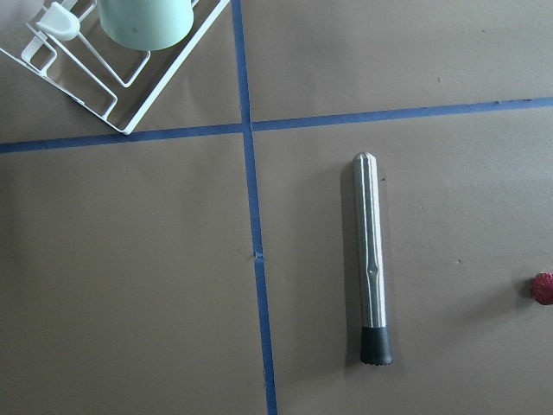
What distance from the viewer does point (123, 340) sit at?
15.94 inches

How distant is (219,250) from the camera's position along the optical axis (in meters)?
0.411

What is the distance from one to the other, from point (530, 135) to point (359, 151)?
0.183 metres

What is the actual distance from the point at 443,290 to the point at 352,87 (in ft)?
0.756

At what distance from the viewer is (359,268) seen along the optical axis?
0.412 metres

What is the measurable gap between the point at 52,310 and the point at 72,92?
0.731 ft

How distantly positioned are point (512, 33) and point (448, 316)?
0.308 metres

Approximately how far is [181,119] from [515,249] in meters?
0.373

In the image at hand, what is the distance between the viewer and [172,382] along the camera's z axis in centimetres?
40.5

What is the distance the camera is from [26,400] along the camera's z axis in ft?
1.310

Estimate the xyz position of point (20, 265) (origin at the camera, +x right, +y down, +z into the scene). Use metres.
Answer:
(-0.259, 0.057, 0.405)

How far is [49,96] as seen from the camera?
412 mm

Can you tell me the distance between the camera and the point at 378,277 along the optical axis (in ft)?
1.297

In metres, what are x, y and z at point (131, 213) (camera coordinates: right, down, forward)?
(-0.148, 0.004, 0.410)

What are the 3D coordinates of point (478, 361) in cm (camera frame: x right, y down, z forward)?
(20.7, 15.7, 41.3)

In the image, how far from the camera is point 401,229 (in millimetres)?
417

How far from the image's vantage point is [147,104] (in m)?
0.408

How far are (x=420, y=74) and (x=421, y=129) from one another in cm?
5.8
